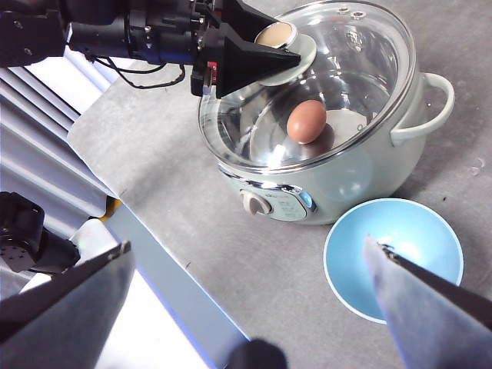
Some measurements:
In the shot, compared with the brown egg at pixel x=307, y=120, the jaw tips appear lower.
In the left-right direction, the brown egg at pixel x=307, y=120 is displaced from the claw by 6.5 centimeters right.
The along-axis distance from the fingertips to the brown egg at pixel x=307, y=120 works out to 28.8 centimeters.
